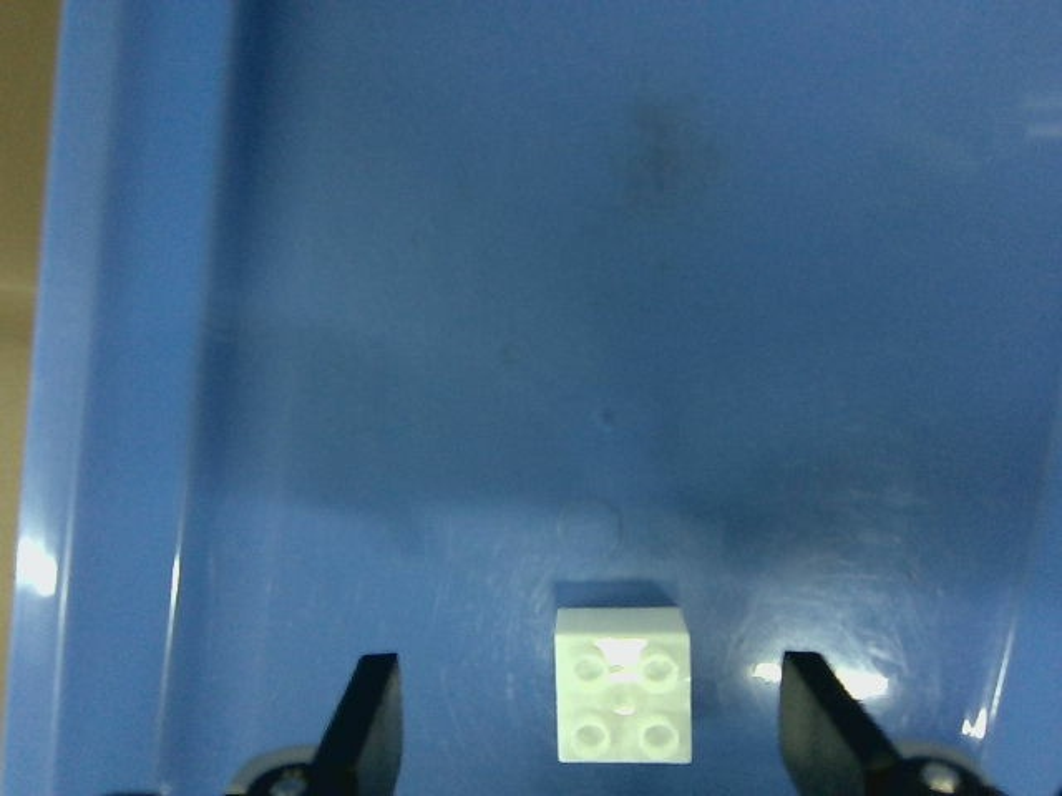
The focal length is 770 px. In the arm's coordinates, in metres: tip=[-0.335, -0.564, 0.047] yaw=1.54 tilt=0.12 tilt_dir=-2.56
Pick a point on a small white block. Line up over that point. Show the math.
Small white block: pixel (623, 684)
Spot straight below the gripper: (595, 634)
Error right in the picture ≈ 0.007 m
Error up in the picture ≈ -0.013 m
Picture right, in the arm's axes = (cos(yaw), sin(yaw)) = (cos(1.54), sin(1.54)) = (0.031, 1.000)
Picture up, in the arm's axes = (-sin(yaw), cos(yaw)) = (-1.000, 0.031)
Move = error right × picture right + error up × picture up = 0.007 × (0.031, 1.000) + (-0.013) × (-1.000, 0.031) = (0.013, 0.007) m
Goal = tip + move = (-0.335, -0.564) + (0.013, 0.007) = (-0.322, -0.557) m
Distance to move = √(0.013² + 0.007²) = 0.015 m
Already lined up (within 0.02 m)? 0.015 < 0.02, so yes
